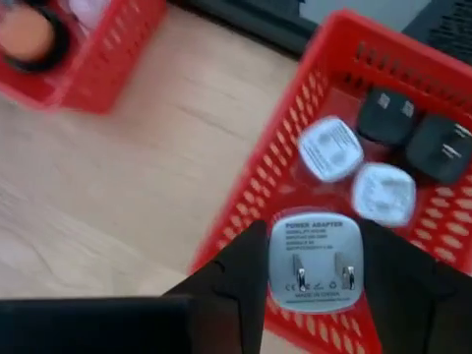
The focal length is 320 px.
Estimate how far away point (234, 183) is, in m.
0.202
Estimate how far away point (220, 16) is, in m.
0.205
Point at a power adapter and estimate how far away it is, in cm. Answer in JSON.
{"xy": [314, 263], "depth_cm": 9.1}
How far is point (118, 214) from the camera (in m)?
0.203
